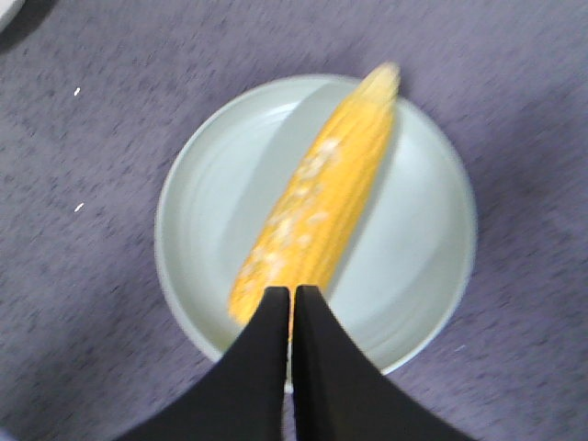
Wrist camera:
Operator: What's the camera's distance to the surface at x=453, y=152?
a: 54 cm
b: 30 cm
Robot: b
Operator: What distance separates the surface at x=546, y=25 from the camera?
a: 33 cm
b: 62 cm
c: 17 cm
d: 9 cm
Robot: a
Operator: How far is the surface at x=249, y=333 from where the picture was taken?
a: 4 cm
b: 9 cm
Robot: b
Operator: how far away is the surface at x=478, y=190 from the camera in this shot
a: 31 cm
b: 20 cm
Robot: a
